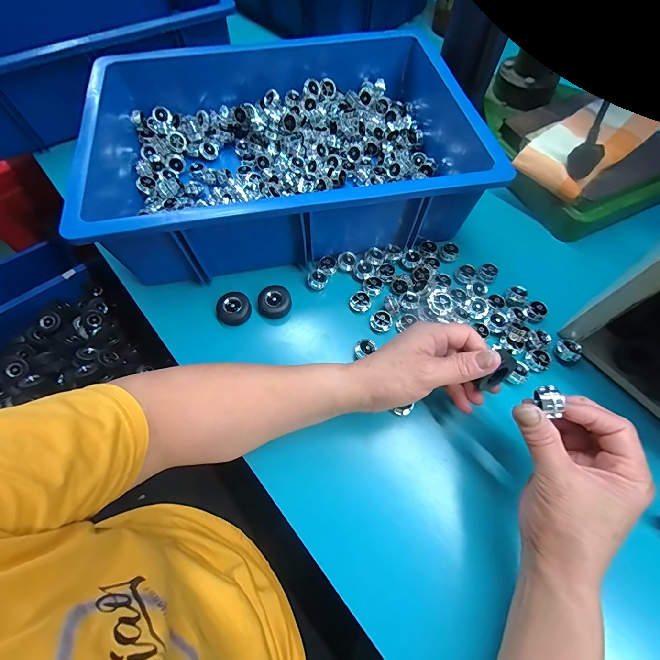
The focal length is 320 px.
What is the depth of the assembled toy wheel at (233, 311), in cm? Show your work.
Opposite edges: (215, 310), (251, 310)
Actual size ~ 4.2 cm
Apparent size = 251 - 215 = 36 px
Depth = focal length * actual size / apparent size = 320 * 4.2 / 36 = 37.3 cm
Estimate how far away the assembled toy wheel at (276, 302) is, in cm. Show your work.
Opposite edges: (274, 285), (274, 320)
Actual size ~ 4.1 cm
Apparent size = 320 - 285 = 35 px
Depth = focal length * actual size / apparent size = 320 * 4.1 / 35 = 37.5 cm
